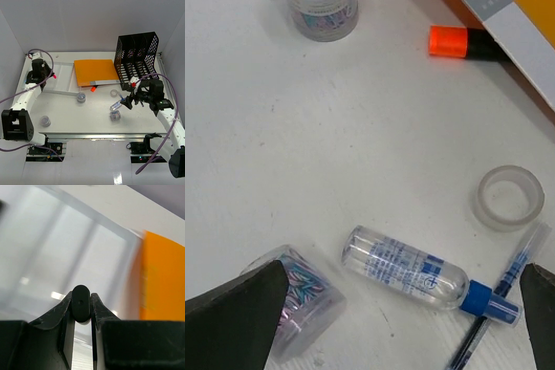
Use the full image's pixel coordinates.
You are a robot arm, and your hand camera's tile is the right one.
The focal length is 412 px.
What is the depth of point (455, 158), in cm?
33.7
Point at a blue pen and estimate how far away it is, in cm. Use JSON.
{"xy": [468, 347], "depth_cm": 29.2}
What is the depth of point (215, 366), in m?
0.10
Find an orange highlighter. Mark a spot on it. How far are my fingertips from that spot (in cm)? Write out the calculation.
Where the fingertips would meet: at (402, 274), depth ≈ 14.9 cm
Orange highlighter: at (460, 42), depth ≈ 35.0 cm
Forward = object depth - fingertip depth = 35.0 - 14.9 = 20.1 cm
Right of the fingertips ≈ 4.0 cm
Down from the fingertips ≈ -17.6 cm
Distance = sqrt(forward^2 + right^2 + down^2) = sqrt(20.1^2 + 4.0^2 + (-17.6)^2) = 27.0 cm
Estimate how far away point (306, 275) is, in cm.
26.7
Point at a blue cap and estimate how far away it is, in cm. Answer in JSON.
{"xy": [490, 303], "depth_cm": 28.1}
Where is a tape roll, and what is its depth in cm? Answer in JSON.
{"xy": [508, 195], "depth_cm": 33.1}
